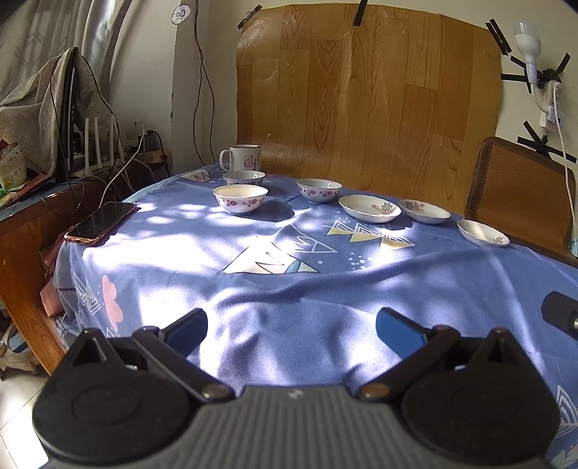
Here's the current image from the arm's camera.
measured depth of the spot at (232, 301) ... 25.5 cm
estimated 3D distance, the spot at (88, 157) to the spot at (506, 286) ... 95.5 cm
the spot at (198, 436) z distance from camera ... 4.2 cm
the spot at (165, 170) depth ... 75.8 cm
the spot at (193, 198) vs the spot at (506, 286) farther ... the spot at (193, 198)
